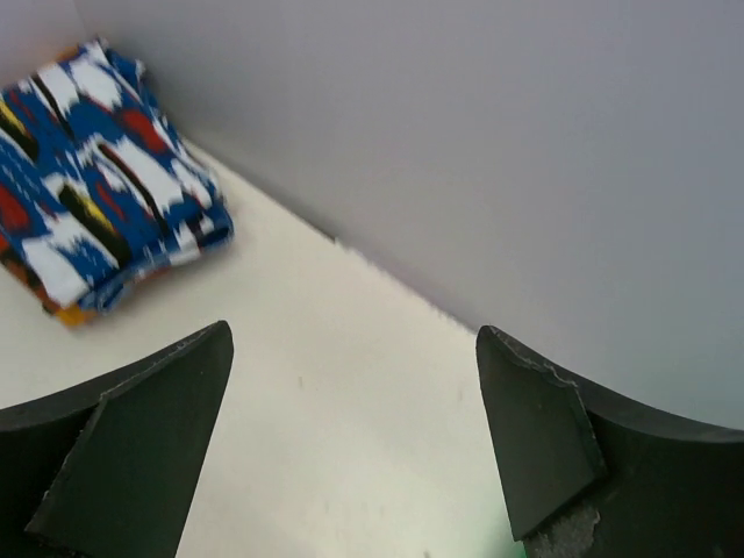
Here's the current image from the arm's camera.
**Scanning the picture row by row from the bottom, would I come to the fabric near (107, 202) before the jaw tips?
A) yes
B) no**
B) no

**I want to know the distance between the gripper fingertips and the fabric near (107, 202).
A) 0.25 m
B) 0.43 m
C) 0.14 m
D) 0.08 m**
B) 0.43 m

